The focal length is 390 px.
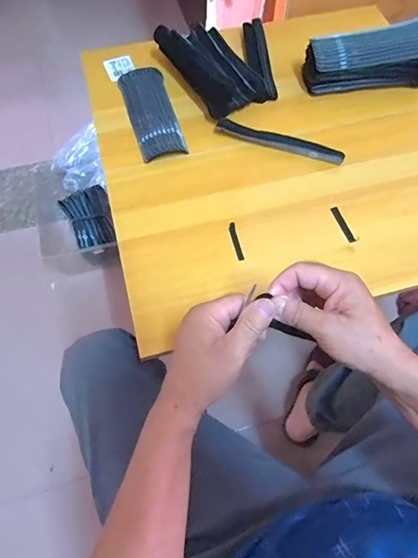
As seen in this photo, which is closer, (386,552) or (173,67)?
(386,552)

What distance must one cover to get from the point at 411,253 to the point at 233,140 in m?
0.313

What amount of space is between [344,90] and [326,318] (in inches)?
19.52

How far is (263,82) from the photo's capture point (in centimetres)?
64.2

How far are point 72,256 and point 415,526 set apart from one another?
0.936m

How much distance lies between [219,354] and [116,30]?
1.883 m

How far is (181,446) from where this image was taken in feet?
1.075

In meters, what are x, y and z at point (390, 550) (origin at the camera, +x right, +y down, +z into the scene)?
(0.144, 0.215, 0.309)

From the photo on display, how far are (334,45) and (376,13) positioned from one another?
235mm

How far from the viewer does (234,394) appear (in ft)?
3.006

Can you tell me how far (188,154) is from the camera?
23.74 inches

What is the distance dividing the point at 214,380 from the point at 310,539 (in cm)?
17.4

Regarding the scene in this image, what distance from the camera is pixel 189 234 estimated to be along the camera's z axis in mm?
546

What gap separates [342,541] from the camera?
32.6cm

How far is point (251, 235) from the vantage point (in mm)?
545

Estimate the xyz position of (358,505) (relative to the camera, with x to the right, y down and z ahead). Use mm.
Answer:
(146, 221, 381)

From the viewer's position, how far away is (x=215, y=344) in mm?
340

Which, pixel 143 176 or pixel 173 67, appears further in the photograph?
pixel 173 67

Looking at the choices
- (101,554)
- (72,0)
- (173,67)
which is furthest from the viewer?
(72,0)

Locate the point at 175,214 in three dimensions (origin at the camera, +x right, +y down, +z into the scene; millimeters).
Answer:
(-49, -96, 576)

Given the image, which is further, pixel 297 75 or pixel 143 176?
pixel 297 75

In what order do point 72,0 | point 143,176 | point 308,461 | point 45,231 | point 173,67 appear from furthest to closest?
point 72,0 > point 45,231 > point 308,461 > point 173,67 > point 143,176

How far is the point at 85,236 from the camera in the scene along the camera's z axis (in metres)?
1.030
